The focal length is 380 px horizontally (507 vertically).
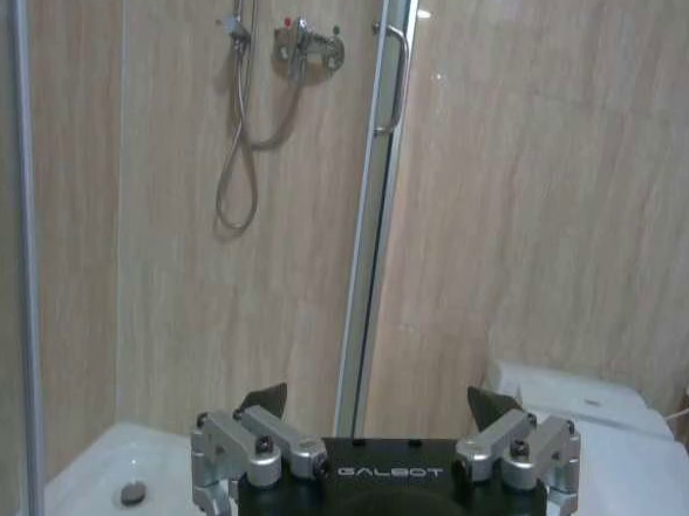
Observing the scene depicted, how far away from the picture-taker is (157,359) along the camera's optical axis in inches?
52.57

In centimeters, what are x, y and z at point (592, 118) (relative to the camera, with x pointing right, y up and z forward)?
(75.0, 31.6, 112.6)

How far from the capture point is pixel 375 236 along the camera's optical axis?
0.843 meters

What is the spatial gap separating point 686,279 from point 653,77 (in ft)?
1.581

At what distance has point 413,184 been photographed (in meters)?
1.197

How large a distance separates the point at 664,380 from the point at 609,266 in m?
0.351

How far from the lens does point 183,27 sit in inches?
47.08

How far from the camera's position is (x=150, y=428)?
1.368m

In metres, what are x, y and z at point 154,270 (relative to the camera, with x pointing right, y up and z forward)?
(-0.630, -0.032, 1.297)

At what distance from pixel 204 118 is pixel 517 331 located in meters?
1.122

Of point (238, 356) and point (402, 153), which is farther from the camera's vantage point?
point (238, 356)

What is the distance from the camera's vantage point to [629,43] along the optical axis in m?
1.090

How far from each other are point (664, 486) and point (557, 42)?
0.915 meters

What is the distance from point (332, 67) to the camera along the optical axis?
117.0 cm

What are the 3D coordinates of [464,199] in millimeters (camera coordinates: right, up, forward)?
(379, 138, 1187)

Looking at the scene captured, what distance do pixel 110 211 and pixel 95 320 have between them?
0.864 feet

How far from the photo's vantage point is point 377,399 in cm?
128.1

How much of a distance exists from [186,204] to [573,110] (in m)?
1.224

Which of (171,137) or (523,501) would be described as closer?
(523,501)

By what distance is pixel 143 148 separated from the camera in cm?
124.9

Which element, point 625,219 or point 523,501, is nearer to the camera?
point 523,501
